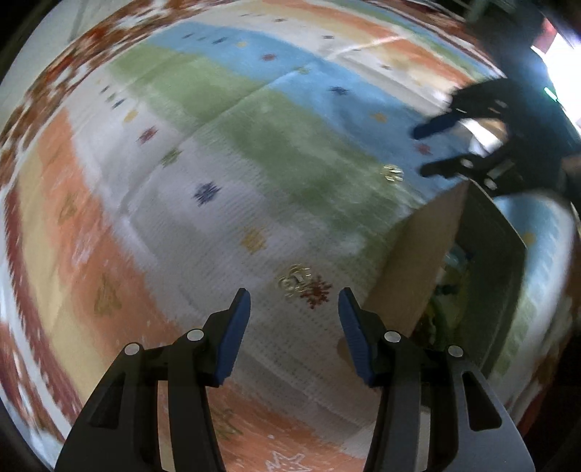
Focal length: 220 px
Prompt: what is distance of pixel (194, 187) to the camera
Give it in meters. Just the number.
Response: 0.175

Prompt: distance camera pixel (195, 172)
Give it in meters. Just the number.
Response: 0.179

Prompt: How much distance separates the camera from pixel (248, 387)? Give it in meters. Just the number.
Response: 0.133

Prompt: What is the true 3D distance from pixel (214, 301) to pixel (195, 172)? Give it in meters. Just the number.
Response: 0.113

